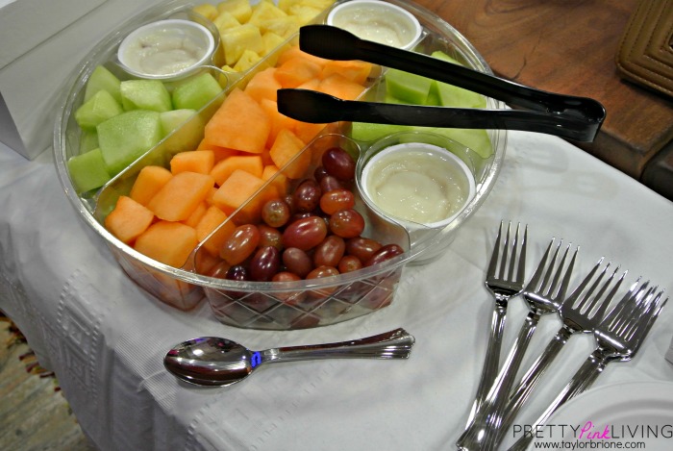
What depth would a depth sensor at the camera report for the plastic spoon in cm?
~55.4 centimetres
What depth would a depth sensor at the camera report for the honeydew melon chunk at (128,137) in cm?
~63.2 centimetres
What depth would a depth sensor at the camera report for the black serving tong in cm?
~61.5 centimetres
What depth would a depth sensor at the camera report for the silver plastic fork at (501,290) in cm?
~58.8 centimetres
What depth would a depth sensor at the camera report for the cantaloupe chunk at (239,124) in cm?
~63.0 centimetres
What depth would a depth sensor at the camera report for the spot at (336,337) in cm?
~57.6 centimetres
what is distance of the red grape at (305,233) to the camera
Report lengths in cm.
~57.8 centimetres
